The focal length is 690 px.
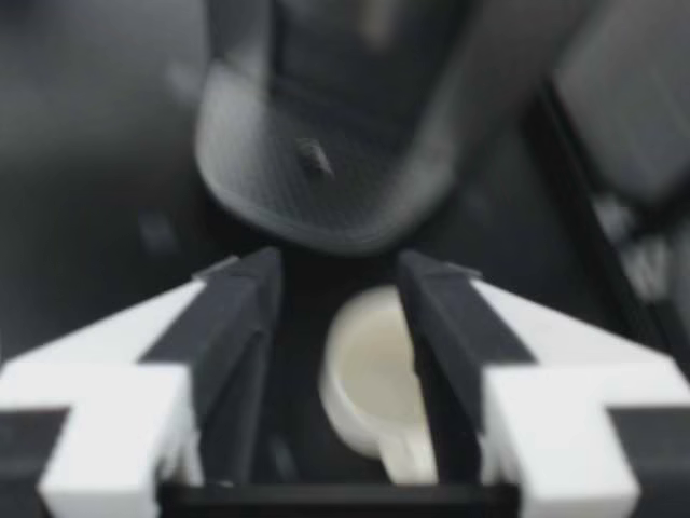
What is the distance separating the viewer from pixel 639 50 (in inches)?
23.18

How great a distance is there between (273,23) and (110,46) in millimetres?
163

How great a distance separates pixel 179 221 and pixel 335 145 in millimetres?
119

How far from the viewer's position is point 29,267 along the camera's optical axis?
42.8cm

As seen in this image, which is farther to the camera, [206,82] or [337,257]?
[206,82]

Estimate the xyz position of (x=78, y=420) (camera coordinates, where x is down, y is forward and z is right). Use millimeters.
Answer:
(14, 63, -24)

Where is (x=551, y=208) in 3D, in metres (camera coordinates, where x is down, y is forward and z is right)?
(-0.046, 0.518, 0.158)

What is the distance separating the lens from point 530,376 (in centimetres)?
6.8

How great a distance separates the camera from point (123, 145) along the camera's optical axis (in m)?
0.482

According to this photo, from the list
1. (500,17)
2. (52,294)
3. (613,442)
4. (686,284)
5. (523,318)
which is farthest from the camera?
(686,284)

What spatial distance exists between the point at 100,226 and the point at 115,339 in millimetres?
397

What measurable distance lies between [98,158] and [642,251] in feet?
1.295

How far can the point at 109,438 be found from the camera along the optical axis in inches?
2.39

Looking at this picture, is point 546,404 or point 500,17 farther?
point 500,17

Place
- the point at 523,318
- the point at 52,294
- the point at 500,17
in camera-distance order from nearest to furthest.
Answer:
the point at 523,318 < the point at 500,17 < the point at 52,294

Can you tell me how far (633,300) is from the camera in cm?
48.7

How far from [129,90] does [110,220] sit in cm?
11.2

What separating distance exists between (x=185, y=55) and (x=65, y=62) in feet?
0.288

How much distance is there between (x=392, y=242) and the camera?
451mm

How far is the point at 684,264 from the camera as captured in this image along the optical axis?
0.499 metres

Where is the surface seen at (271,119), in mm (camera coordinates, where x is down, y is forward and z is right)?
(-104, 476, -49)

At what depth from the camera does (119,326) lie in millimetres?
82

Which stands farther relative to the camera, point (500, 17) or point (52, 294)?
point (52, 294)
